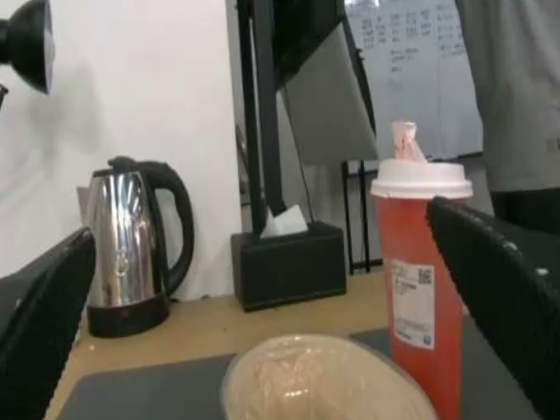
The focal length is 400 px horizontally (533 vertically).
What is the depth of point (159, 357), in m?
0.602
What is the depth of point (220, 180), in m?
0.841
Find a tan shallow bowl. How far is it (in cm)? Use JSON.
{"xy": [315, 404], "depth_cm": 36.9}
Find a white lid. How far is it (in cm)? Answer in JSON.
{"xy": [403, 179], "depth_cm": 35.1}
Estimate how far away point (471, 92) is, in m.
2.702
